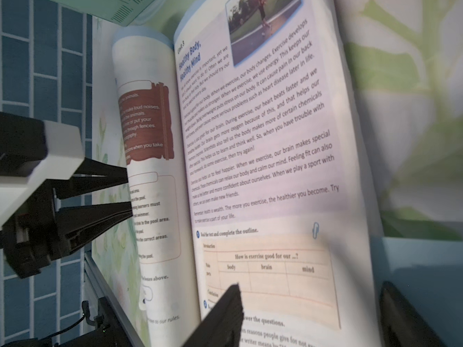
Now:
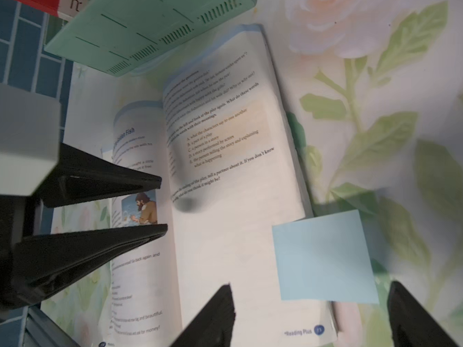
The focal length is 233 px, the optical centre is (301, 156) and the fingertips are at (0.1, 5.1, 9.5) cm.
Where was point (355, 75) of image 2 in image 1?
[443, 2]
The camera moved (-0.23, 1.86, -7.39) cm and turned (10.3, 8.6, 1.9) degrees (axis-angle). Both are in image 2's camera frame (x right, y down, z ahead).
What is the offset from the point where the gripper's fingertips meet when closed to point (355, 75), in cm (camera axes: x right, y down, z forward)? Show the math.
In image 1: (443, 2)
Lens distortion: small
Without the rotation = (443, 2) rotated by (-10.3, -8.6, -1.9) degrees = (385, 61)
Shift in x = 385 - 355 = 30 px
Pixels from centre = 385 - 301 = 84 px
Depth = (focal length · move right - pixels from centre · move ahead) / shift = (233 · (-0.23) - 84 · (-7.39)) / 30 = (-53.59 - (-620.76)) / 30 = 567.17 / 30 = 18.9 cm
Right of the camera ≈ 4.4 cm
Down from the camera ≈ -6.1 cm
Offset = (right, down, depth) - fingertips = (4.4, -6.1, 18.9) - (0.1, 5.1, 9.5) = (4.3, -11.2, 9.4) cm
Between the fingers? no
